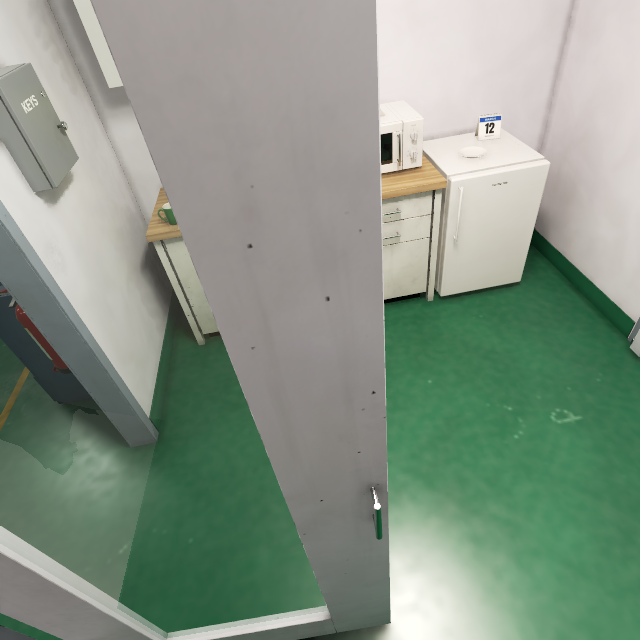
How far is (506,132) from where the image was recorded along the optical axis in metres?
2.59

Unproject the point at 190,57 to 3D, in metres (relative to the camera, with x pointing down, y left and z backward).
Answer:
(-0.197, 0.097, -0.315)

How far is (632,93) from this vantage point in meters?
2.04

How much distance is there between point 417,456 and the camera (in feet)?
6.57

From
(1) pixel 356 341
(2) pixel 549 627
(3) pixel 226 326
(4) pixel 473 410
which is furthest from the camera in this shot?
(4) pixel 473 410

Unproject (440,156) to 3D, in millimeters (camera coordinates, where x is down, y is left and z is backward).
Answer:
(-953, -702, -2446)

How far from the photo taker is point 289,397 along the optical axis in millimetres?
597

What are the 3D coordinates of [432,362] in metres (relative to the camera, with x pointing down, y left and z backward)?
(0.244, -0.647, -2.414)

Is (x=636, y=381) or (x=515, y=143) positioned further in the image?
(x=515, y=143)

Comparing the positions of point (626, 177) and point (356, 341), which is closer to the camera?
point (356, 341)

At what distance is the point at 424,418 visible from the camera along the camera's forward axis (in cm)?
214.9

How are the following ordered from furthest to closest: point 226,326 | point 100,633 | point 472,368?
1. point 472,368
2. point 100,633
3. point 226,326

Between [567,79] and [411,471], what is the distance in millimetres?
2404

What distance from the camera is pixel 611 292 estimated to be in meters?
2.44

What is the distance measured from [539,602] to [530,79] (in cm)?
271.5

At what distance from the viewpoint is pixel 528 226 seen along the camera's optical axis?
2.49 meters

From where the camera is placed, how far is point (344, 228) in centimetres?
42.7

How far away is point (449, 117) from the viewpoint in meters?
2.61

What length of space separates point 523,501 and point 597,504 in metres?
0.29

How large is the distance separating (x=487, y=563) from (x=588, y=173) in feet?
7.11

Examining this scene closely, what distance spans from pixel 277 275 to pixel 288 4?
23.7 centimetres

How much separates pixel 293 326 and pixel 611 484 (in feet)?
6.40

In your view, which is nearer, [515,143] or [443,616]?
[443,616]
